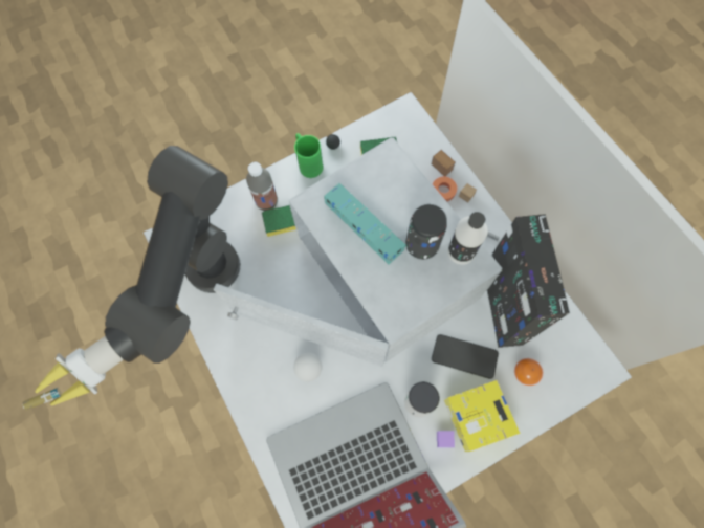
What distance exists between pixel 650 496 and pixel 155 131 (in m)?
2.27

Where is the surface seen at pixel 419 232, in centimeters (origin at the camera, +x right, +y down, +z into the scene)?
(12.7, -6.1, 101.6)

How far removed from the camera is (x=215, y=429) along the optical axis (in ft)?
6.01

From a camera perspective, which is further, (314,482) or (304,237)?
(304,237)

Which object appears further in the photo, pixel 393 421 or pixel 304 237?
pixel 304 237

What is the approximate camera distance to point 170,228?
994 mm

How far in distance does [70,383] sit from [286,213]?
1.15 metres

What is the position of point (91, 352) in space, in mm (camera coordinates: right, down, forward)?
(-488, 166, 972)

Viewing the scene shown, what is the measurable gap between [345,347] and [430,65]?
62.53 inches

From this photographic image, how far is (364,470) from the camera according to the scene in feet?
3.87

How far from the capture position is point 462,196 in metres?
1.40

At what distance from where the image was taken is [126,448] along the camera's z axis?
1.81 metres

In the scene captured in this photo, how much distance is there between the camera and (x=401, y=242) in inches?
43.56

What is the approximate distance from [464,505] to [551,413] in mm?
684

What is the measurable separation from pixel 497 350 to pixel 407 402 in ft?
0.86

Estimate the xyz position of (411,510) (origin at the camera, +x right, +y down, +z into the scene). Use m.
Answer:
(0.118, 0.495, 1.078)

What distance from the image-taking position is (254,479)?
5.825ft

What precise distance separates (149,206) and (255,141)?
1.683 ft

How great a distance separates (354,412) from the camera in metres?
1.22

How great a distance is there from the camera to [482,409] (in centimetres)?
117.0
